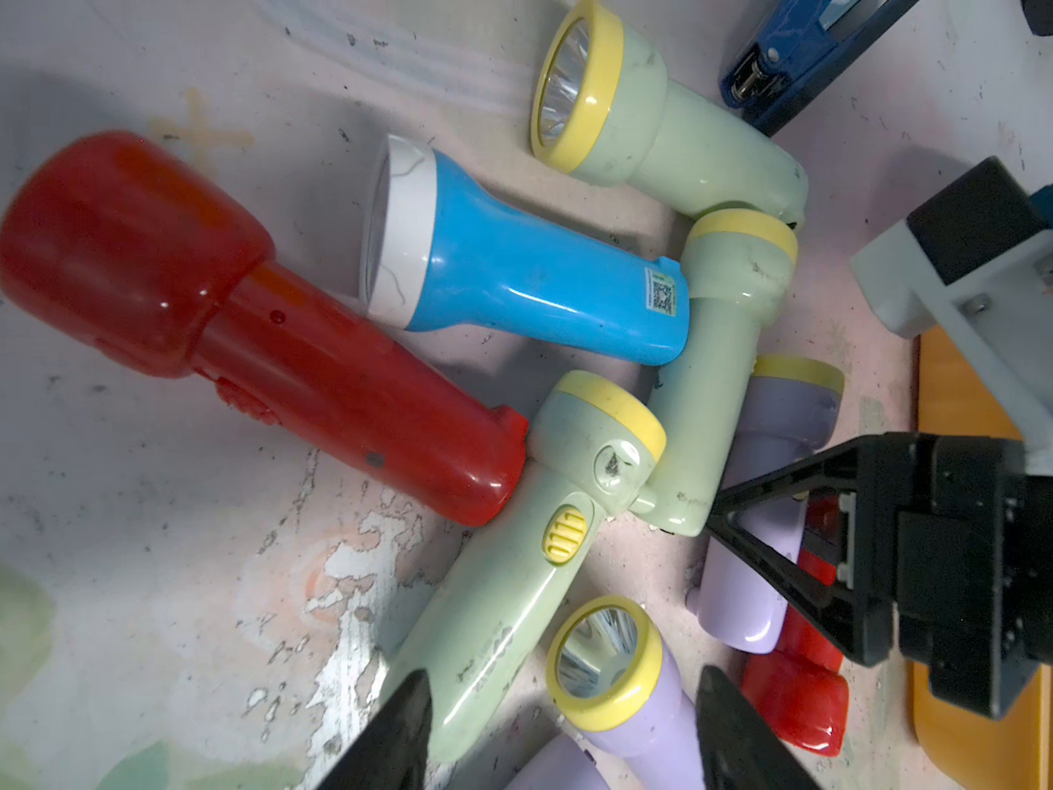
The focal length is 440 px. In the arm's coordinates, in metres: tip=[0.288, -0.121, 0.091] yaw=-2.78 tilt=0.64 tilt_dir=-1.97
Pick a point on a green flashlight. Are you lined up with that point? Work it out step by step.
Green flashlight: pixel (520, 594)
Going straight down, the gripper lands at: (495, 596)
Offset right in the picture ≈ 0.008 m
Offset up in the picture ≈ -0.001 m
Picture right, in the arm's axes = (cos(yaw), sin(yaw)) = (cos(-2.78), sin(-2.78)) = (-0.935, -0.354)
Picture up, in the arm's axes = (-sin(yaw), cos(yaw)) = (0.354, -0.935)
Move = offset right × picture right + offset up × picture up = 0.008 × (-0.935, -0.354) + (-0.001) × (0.354, -0.935) = (-0.008, -0.002) m
Target = tip + move = (0.288, -0.121) + (-0.008, -0.002) = (0.280, -0.123) m
Length of the move = √((-0.008)² + (-0.002)²) = 0.008 m
Lined up (within 0.02 m)? 0.008 < 0.02, so yes
